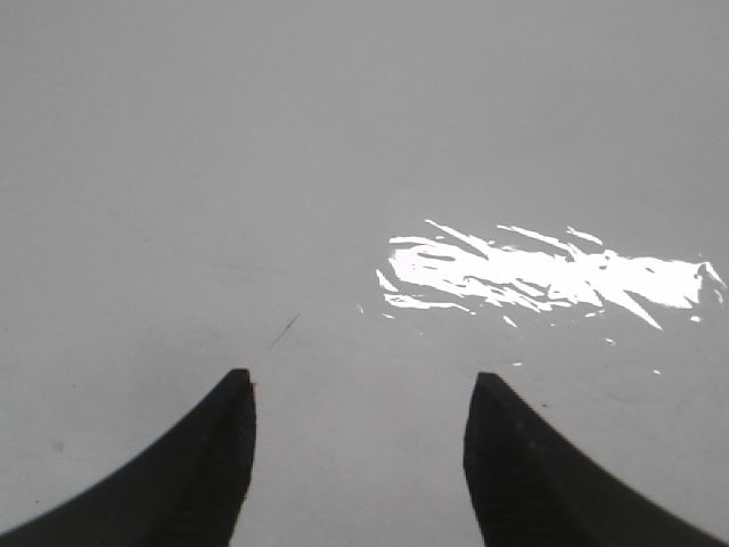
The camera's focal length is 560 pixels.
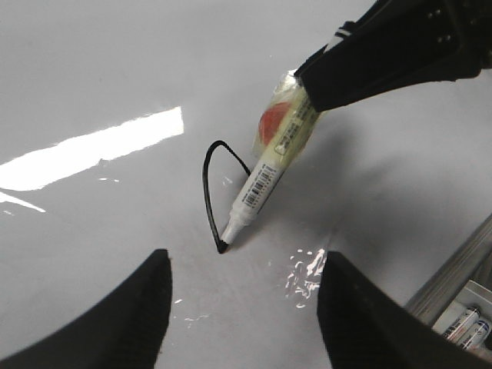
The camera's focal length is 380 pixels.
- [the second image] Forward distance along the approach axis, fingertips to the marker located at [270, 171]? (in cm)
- 9 centimeters
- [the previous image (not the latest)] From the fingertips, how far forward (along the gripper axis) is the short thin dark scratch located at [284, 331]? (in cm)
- 10 centimeters
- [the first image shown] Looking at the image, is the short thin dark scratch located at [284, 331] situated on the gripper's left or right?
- left
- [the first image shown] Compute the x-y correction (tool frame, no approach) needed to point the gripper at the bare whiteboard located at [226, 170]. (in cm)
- left 6 centimeters / up 2 centimeters
